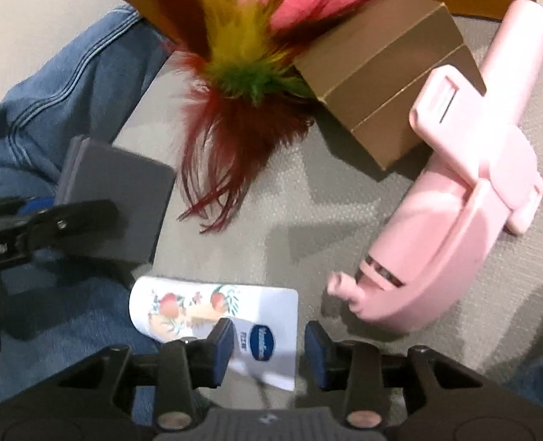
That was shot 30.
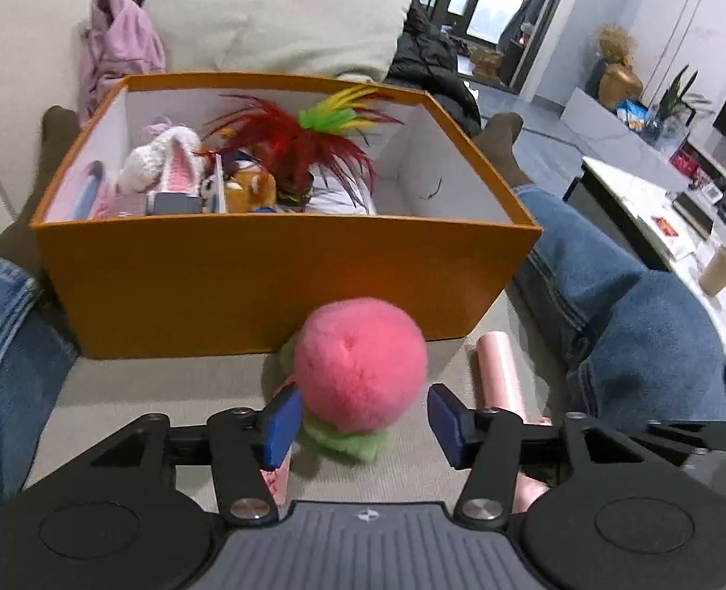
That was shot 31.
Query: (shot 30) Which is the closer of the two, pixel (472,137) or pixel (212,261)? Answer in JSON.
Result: {"result": "pixel (472,137)"}
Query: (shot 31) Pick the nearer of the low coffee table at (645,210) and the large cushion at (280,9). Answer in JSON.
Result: {"result": "large cushion"}
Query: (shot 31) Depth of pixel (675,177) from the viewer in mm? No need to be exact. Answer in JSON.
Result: {"result_mm": 1635}
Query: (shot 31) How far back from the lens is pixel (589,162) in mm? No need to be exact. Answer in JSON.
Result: {"result_mm": 785}
